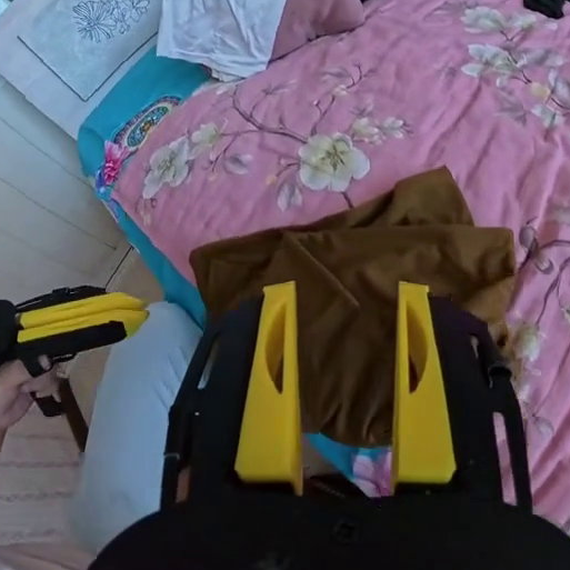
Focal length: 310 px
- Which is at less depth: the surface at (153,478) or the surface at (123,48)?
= surface at (153,478)
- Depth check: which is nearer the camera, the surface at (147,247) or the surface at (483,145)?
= surface at (483,145)
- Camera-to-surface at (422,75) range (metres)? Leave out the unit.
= 0.326
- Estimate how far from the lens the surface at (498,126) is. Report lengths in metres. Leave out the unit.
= 0.264
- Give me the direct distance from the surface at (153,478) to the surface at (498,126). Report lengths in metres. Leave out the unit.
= 0.523
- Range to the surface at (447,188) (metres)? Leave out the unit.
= 0.249
